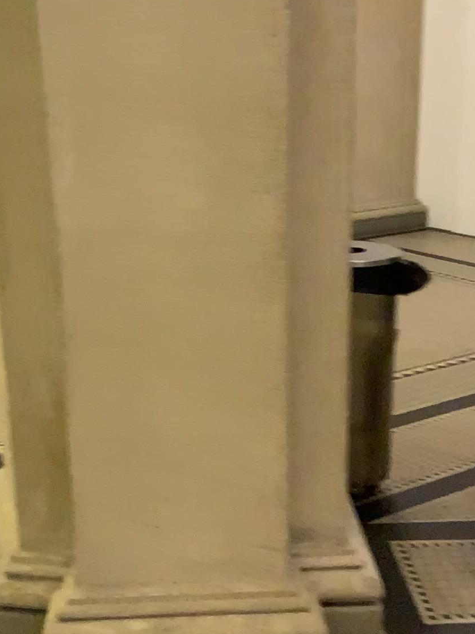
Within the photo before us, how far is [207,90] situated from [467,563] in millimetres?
1752

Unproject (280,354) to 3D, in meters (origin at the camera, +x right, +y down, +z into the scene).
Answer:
(0.10, 0.09, 2.12)

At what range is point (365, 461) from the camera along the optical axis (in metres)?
3.47

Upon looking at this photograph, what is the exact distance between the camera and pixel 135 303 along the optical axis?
81.3 inches

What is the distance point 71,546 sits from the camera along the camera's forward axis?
225 cm

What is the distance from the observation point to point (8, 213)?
2.23 metres

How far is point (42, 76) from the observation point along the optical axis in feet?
6.53

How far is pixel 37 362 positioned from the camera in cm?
228

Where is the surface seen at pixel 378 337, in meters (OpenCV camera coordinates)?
(0.49, 0.07, 3.15)

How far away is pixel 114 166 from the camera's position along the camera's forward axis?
1978 mm

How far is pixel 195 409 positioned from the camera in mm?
2144

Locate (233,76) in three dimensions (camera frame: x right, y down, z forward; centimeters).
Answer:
(-1, -52, 194)

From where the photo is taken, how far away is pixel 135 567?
2250 mm

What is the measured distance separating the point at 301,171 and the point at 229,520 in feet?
2.85
